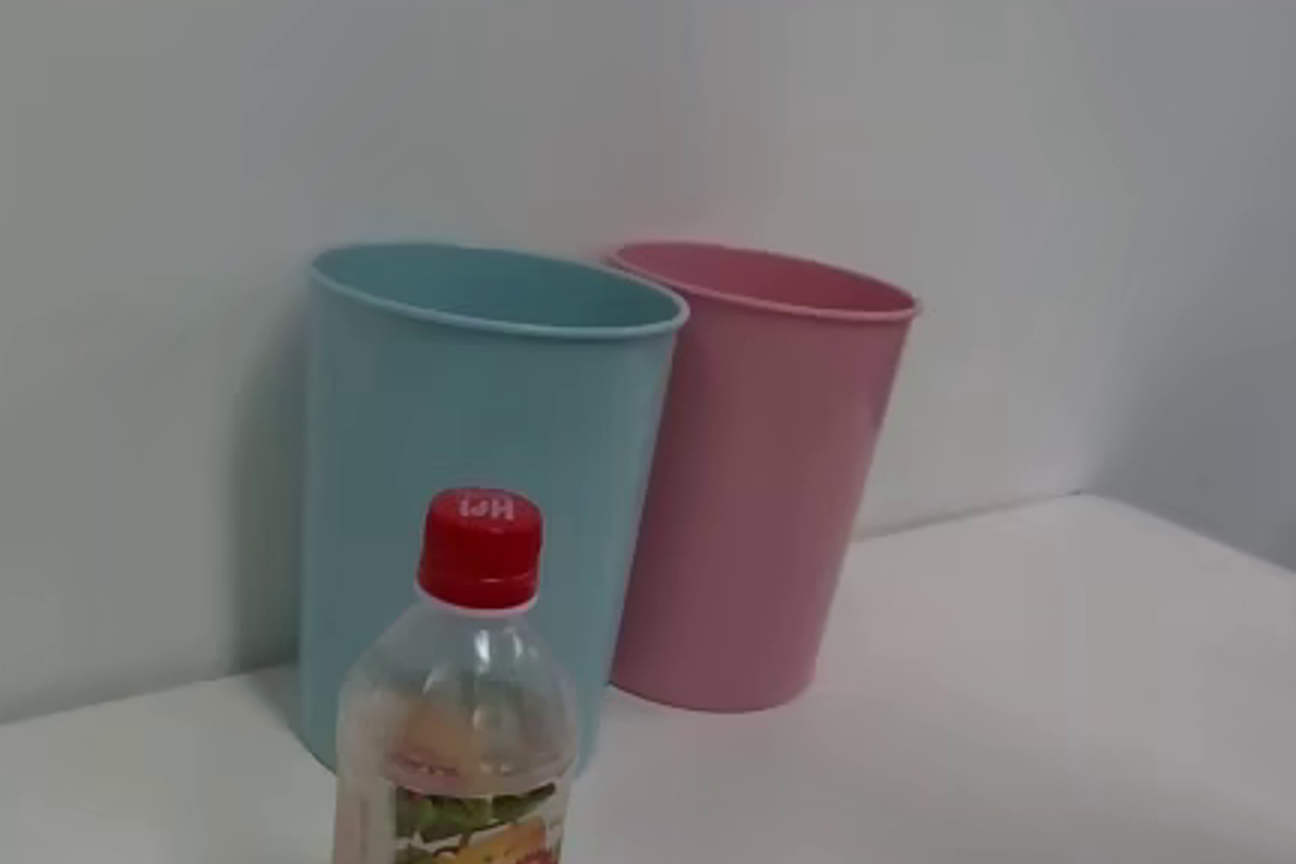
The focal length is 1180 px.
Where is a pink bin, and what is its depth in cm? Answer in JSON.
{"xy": [748, 469], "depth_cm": 57.8}
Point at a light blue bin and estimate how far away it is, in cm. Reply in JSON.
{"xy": [481, 400], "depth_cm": 44.9}
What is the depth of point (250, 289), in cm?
53.5
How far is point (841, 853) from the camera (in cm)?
53.5
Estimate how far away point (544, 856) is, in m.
0.335
